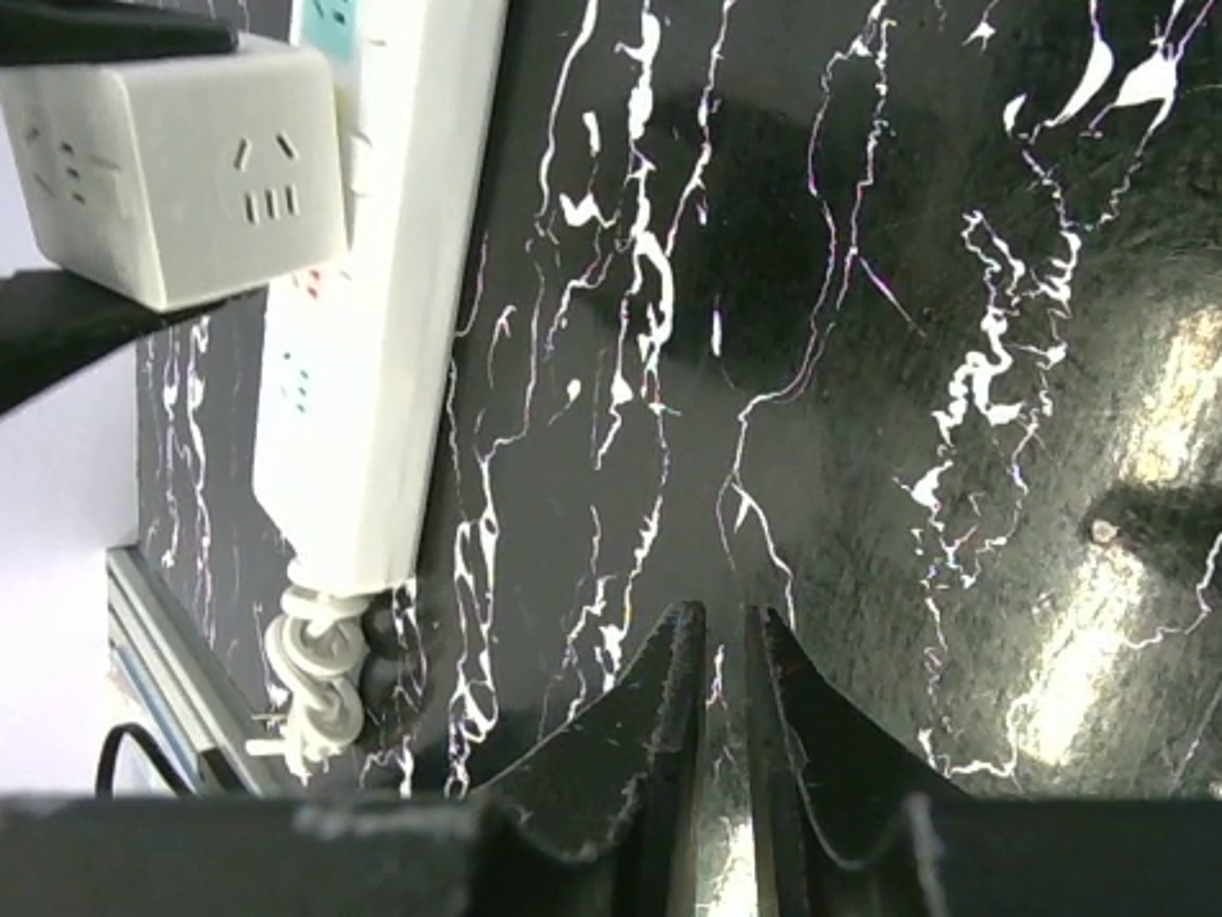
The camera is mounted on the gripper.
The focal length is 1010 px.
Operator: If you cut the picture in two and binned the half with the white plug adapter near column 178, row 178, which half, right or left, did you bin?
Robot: left
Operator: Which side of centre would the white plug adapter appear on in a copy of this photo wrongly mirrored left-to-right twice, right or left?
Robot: left
